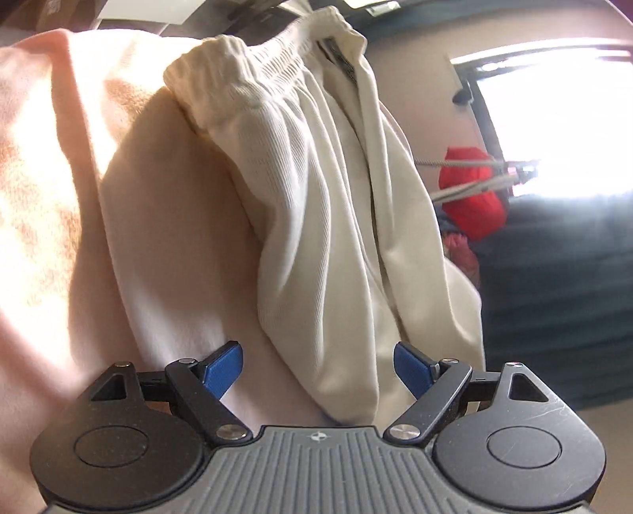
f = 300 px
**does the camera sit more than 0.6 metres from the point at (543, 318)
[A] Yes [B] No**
A

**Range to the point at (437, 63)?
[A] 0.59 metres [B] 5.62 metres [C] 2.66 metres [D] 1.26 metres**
D

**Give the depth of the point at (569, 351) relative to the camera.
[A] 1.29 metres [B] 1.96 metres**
A

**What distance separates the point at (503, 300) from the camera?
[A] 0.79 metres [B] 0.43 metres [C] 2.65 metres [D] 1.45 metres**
D

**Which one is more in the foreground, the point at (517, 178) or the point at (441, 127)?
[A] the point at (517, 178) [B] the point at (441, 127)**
A

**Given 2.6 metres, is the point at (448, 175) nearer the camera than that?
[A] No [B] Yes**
B

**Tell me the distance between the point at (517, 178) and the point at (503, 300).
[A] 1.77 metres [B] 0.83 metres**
B

